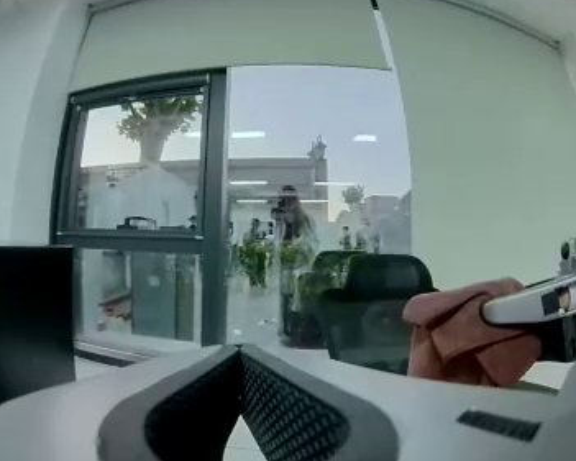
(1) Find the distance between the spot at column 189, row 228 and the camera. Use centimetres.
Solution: Roughly 108.5 centimeters
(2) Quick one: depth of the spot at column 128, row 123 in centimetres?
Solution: Roughly 107.9 centimeters
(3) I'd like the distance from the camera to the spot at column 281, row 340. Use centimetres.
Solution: Roughly 112.7 centimeters
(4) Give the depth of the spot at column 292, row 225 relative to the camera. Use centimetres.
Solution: Roughly 111.9 centimeters
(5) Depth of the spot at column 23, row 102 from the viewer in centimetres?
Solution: Roughly 71.4 centimeters
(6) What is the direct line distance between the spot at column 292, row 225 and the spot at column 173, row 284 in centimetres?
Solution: Roughly 65.7 centimeters
